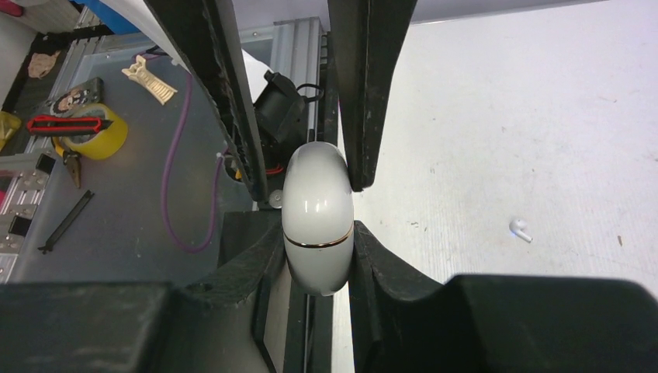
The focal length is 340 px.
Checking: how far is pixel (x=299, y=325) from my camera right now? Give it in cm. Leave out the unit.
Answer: 43.2
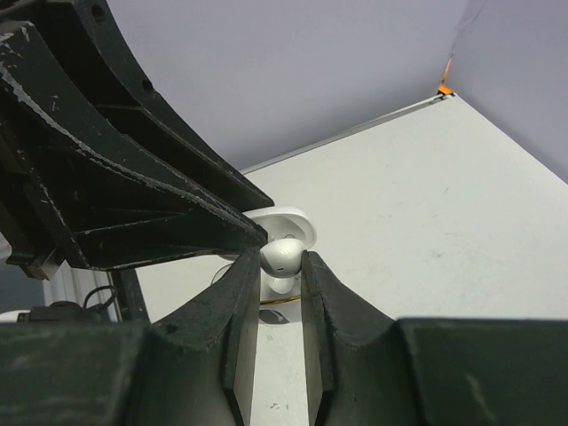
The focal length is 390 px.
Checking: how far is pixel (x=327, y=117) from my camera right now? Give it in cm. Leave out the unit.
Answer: 75.5
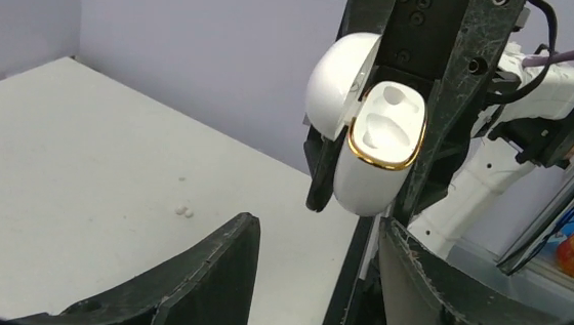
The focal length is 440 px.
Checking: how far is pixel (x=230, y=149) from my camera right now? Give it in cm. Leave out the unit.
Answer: 91.3
